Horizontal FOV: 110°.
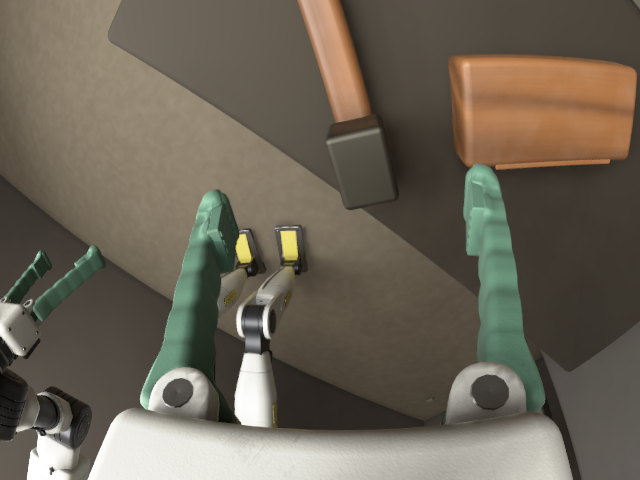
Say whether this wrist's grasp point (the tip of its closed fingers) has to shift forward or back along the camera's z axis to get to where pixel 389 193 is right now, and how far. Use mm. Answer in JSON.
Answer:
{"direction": "forward", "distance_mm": 99}

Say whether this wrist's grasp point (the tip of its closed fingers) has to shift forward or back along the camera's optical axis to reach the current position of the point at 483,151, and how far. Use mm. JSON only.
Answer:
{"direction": "forward", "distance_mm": 85}

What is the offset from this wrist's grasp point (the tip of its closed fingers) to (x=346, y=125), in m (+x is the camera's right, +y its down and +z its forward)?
(0.008, -0.076, 0.095)

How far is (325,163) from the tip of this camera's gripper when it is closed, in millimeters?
172

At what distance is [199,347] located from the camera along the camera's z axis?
10.0cm

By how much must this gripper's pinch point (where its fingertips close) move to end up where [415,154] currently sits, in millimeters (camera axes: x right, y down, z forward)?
(83, -66, 145)

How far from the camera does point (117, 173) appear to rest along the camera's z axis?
1.217m

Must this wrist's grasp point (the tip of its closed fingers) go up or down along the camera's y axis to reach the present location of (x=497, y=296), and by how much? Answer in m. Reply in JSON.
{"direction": "down", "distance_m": 0.038}

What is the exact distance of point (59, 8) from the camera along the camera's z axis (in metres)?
0.798

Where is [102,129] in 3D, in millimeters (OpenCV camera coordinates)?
(-884, -449, 1104)

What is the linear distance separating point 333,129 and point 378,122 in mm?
39

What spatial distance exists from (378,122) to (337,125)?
40 mm

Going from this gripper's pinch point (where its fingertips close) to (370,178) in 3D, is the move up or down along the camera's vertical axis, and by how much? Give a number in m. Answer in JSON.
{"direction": "up", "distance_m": 0.030}

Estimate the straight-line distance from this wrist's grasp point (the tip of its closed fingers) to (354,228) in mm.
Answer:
1097

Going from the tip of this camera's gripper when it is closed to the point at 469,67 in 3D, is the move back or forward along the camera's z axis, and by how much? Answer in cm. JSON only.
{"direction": "forward", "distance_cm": 4.7}

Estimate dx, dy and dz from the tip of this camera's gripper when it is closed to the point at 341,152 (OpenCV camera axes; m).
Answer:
(0.003, -0.049, 0.083)

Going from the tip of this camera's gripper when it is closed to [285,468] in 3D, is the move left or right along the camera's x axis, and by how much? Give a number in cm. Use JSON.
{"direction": "left", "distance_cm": 2.0}

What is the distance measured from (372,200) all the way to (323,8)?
0.557 ft

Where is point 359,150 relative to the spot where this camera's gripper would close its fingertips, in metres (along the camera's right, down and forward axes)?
(0.017, -0.050, 0.081)

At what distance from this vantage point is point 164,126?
1089 millimetres
